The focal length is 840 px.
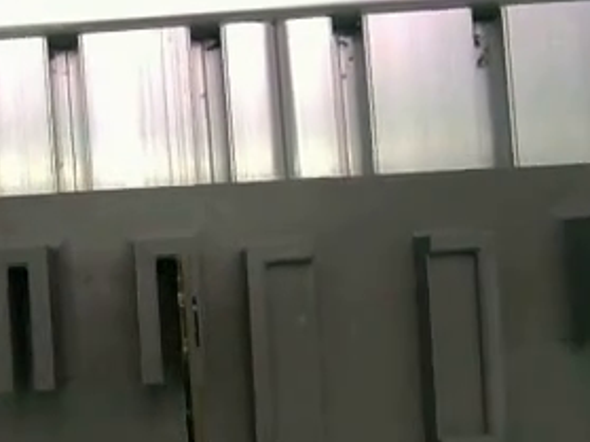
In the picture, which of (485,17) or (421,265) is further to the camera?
(485,17)

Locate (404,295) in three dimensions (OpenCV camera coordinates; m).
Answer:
(0.029, 0.020, 0.230)

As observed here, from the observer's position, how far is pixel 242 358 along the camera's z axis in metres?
0.220

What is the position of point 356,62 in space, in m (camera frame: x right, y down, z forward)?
(0.016, -0.044, 0.243)

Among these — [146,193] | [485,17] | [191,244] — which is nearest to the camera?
[191,244]

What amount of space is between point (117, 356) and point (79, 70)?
0.268 feet

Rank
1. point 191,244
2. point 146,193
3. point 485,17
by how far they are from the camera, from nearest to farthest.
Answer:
point 191,244
point 146,193
point 485,17

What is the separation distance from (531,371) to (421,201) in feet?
0.179

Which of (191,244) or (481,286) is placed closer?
(191,244)

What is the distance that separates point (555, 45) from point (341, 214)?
0.080 meters

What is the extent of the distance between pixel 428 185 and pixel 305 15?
0.058m

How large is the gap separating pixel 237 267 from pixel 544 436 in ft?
0.312

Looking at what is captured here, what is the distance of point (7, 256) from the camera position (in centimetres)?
19.5

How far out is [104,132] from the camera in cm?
22.9

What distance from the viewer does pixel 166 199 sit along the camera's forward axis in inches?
8.75

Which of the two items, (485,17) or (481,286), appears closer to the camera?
(481,286)

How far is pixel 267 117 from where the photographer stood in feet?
0.777

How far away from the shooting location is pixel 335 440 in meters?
0.225

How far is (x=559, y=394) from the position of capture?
0.237 meters

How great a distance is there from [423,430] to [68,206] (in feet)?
0.369

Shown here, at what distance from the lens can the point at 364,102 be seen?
0.795ft

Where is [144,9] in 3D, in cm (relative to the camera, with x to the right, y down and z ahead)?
(-4.2, -5.9, 23.2)

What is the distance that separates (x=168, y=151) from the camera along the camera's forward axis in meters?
0.231
